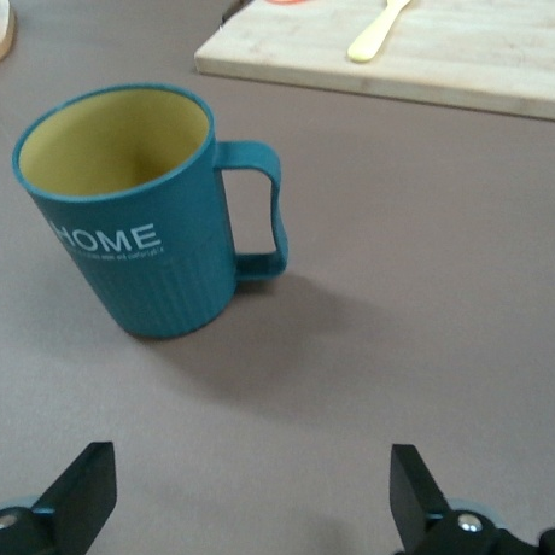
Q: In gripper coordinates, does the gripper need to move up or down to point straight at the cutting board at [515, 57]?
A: Up.
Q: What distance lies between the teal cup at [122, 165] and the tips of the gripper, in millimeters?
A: 167 millimeters.
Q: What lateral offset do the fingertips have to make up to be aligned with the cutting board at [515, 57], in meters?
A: 0.192 meters to the right.
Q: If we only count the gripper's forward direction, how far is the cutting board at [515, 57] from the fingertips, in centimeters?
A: 21.8 centimeters.
